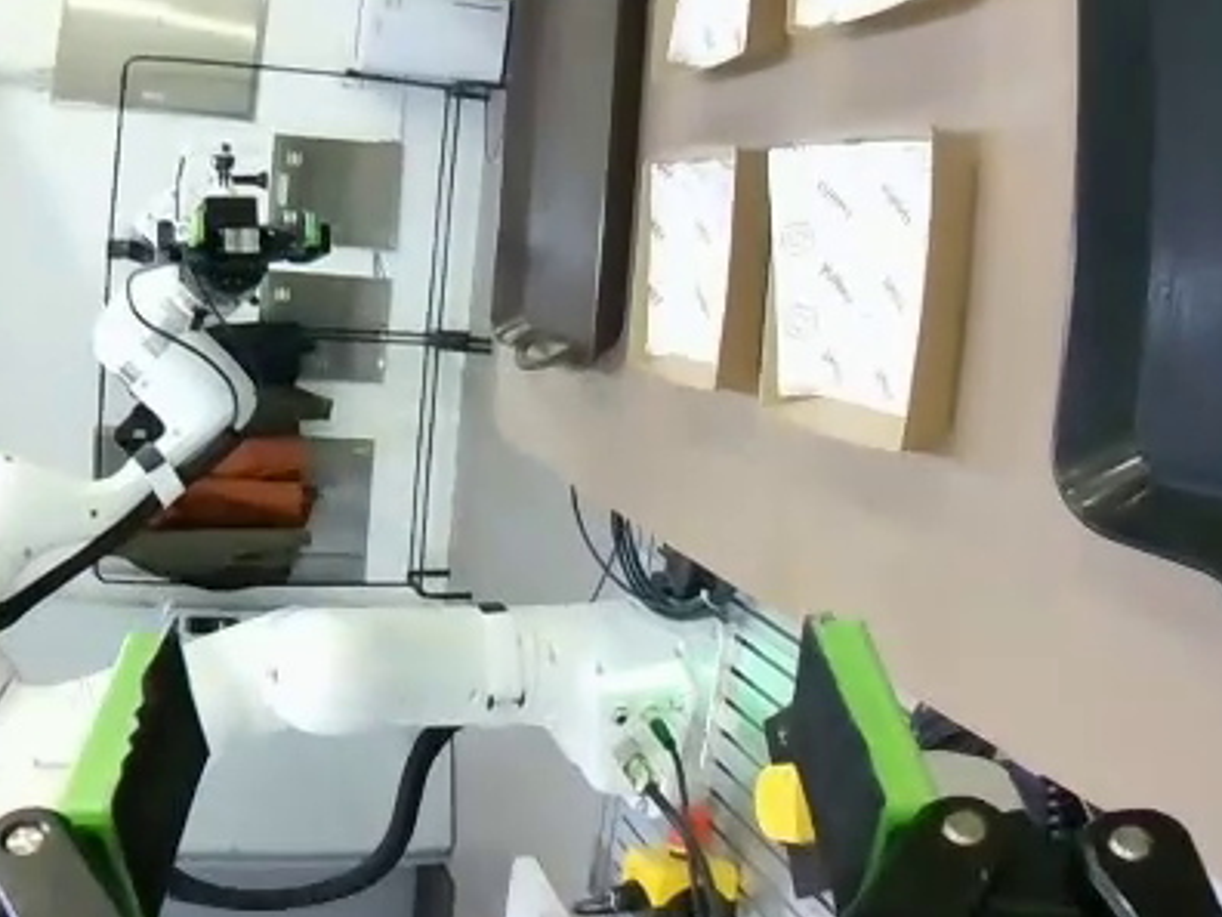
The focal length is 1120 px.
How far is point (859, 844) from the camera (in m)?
0.104
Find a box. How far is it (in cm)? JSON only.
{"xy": [868, 217], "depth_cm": 51.8}
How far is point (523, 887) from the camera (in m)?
1.226
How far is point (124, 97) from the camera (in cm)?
406.7
